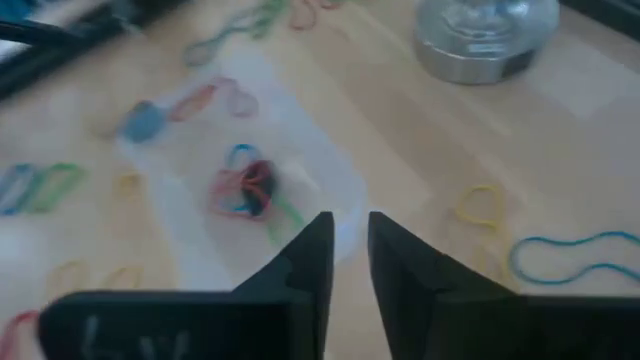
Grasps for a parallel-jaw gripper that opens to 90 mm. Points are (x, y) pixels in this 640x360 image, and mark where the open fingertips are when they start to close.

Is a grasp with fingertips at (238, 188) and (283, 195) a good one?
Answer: Yes

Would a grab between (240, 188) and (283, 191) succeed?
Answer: Yes

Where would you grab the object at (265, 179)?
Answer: [[252, 227], [269, 159]]

